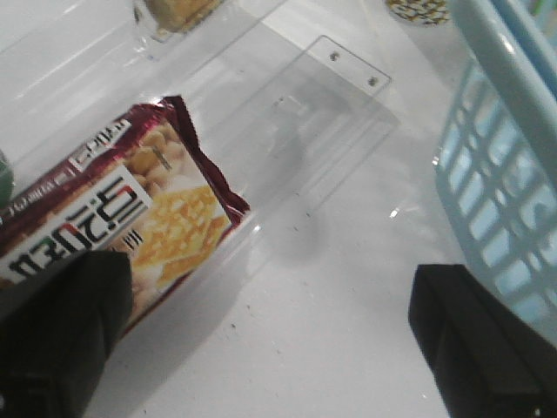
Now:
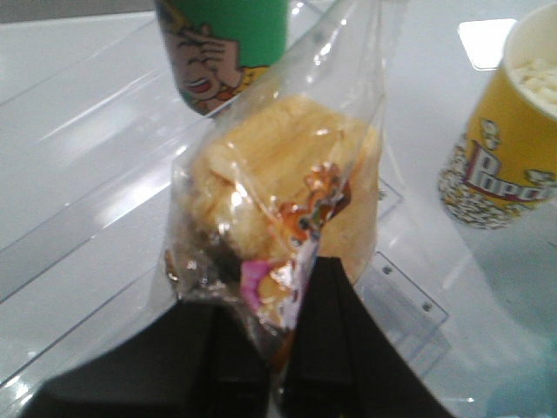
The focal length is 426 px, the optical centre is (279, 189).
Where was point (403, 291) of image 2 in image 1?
[352, 82]
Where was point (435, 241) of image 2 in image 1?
[382, 41]
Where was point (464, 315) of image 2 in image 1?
[409, 95]
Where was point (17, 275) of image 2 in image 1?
out of view
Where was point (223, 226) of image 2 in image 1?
out of view
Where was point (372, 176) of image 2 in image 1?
out of view
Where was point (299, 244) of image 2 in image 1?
out of view
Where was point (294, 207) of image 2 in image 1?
out of view
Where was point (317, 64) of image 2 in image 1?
out of view
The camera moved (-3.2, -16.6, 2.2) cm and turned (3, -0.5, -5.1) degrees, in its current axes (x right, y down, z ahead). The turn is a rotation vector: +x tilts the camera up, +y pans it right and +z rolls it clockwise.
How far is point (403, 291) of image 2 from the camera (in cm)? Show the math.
Same point in image 1: (352, 82)
Lens distortion: small
With the camera's turn undone = (352, 82) rotated by (-3, 0.5, 5.1) degrees = (363, 112)
Shift in y = 112 - 291 = -179 px
Pixels from centre = 112 - 189 = -77 px
Depth = (focal length * move down - pixels from centre * move ahead) / shift = (426 * (-16.6) - (-77) * 2.2) / (-179) = (-7071.6 - (-169.4)) / (-179) = -6902.2 / (-179) = 38.6 cm
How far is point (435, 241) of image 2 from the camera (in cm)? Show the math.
Same point in image 1: (382, 41)
Lens distortion: small
With the camera's turn undone = (382, 41) rotated by (-3, 0.5, 5.1) degrees = (396, 75)
Shift in y = 75 - 241 = -166 px
Pixels from centre = 75 - 189 = -114 px
Depth = (focal length * move down - pixels from centre * move ahead) / shift = (426 * (-16.6) - (-114) * 2.2) / (-166) = (-7071.6 - (-250.8)) / (-166) = -6820.8 / (-166) = 41.1 cm
